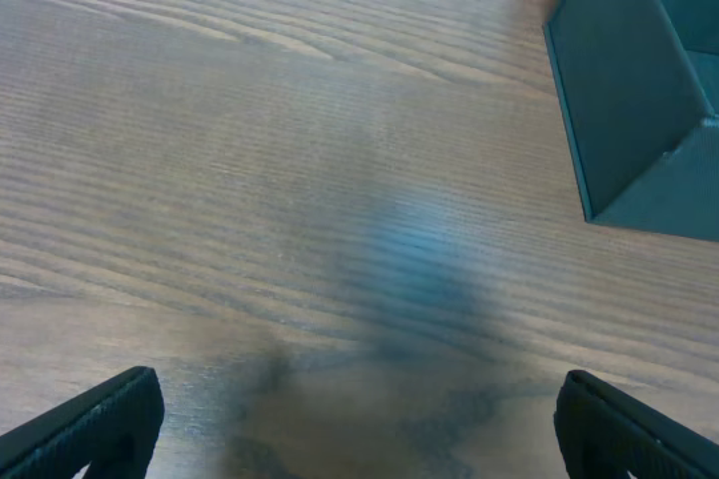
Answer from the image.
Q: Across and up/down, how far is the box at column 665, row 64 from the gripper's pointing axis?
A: 14 centimetres right, 6 centimetres up
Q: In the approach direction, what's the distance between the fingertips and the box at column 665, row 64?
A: 14 centimetres
